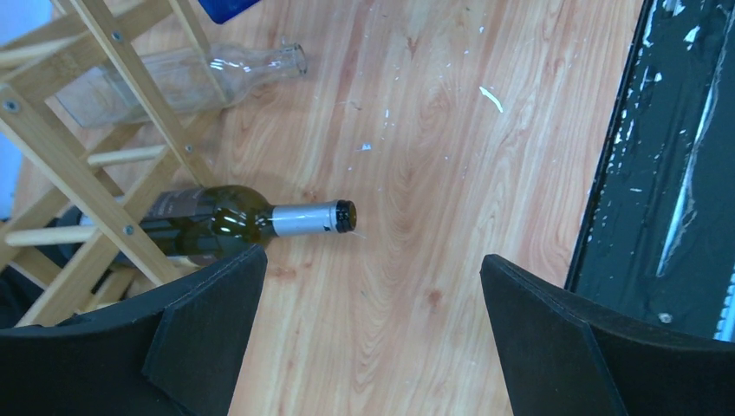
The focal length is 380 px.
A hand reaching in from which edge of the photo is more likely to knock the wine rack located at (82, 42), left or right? left
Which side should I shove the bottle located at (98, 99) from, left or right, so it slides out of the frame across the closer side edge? right
